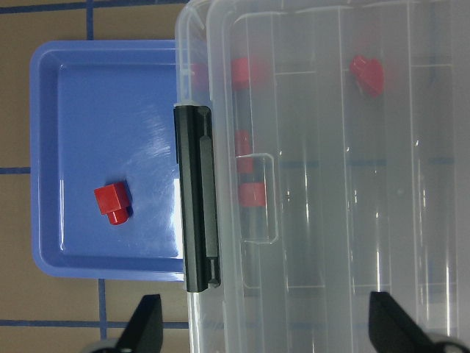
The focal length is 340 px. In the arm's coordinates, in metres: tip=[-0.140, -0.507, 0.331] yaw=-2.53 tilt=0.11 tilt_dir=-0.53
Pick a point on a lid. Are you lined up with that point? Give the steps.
Lid: pixel (103, 95)
Where the gripper would land: (258, 214)
Offset right in the image: about -0.217 m
Offset up in the image: about 0.175 m
Image right, in the arm's axes = (cos(yaw), sin(yaw)) = (cos(-2.53), sin(-2.53)) = (-0.819, -0.574)
Image up, in the arm's axes = (-sin(yaw), cos(yaw)) = (0.574, -0.819)
Move = offset right * image right + offset up * image up = -0.217 * (-0.819, -0.574) + 0.175 * (0.574, -0.819) = (0.278, -0.019) m
Target = tip + move = (-0.140, -0.507) + (0.278, -0.019) = (0.138, -0.526) m
Length of the move = sqrt(0.278^2 + (-0.019)^2) = 0.279 m
Lined up (within 0.02 m)? 0.279 >= 0.02, so no
